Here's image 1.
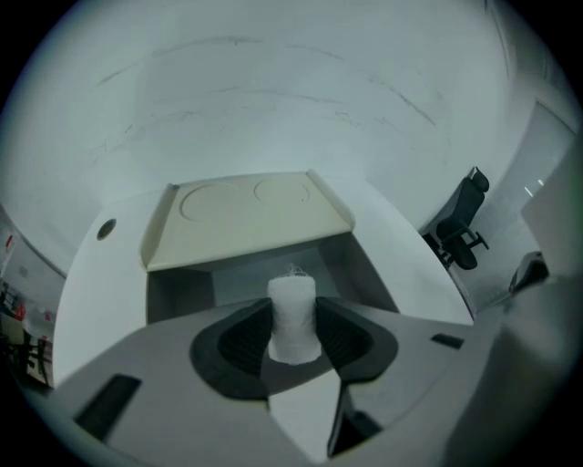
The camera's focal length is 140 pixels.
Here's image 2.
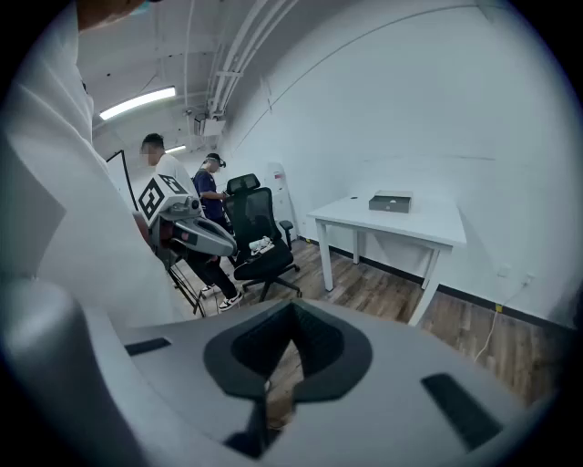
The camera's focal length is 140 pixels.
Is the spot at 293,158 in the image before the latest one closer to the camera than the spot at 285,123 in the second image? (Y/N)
Y

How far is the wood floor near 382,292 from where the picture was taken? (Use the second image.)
0.981 m

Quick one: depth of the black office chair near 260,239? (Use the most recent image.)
1.233 m

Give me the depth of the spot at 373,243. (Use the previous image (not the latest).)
0.222 m

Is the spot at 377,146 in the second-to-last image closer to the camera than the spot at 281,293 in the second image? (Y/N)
Y

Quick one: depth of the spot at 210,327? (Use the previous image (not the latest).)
0.056 m

